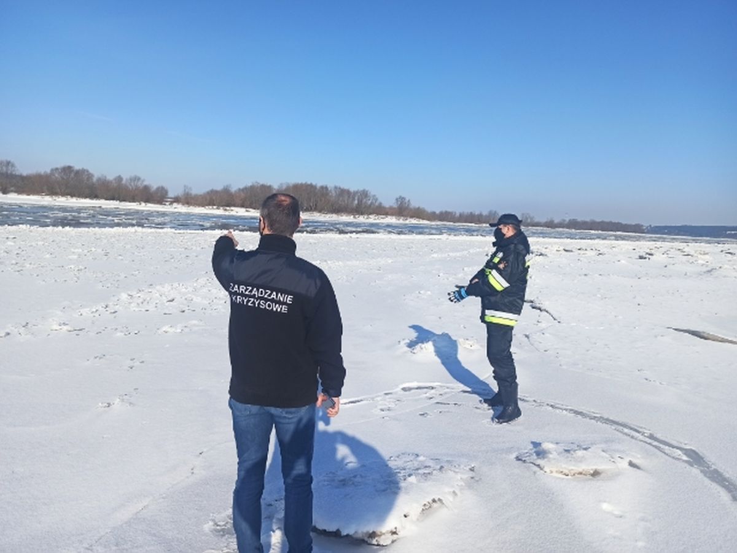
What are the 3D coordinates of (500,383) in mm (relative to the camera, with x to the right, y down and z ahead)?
(1239, 1001, 4836)

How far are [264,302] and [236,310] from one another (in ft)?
0.61

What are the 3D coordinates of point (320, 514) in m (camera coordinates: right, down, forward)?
(-0.29, 1.41, 3.05)

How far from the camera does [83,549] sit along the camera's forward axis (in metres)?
2.79

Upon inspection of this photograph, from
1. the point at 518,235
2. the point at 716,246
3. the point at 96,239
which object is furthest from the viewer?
the point at 716,246

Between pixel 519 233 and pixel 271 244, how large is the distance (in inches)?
115

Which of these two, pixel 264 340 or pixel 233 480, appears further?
pixel 233 480

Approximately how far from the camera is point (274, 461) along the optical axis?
151 inches

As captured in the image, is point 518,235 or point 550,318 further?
point 550,318

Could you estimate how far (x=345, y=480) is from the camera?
345 cm

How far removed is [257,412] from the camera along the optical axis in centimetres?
252

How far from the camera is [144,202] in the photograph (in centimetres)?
7556

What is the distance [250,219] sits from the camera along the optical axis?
49.1 meters

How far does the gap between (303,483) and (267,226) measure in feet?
4.21

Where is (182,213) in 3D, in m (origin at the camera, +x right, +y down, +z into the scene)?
(-19.11, -6.42, 52.94)

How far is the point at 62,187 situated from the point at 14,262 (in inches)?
2822

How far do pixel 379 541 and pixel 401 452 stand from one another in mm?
1153

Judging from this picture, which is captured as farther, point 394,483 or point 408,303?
point 408,303

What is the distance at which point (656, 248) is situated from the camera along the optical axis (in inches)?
1178

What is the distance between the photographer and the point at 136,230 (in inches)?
961

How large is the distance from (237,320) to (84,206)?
5753cm

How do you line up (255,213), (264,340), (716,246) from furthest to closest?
(255,213) > (716,246) > (264,340)

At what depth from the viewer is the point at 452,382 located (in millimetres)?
6047
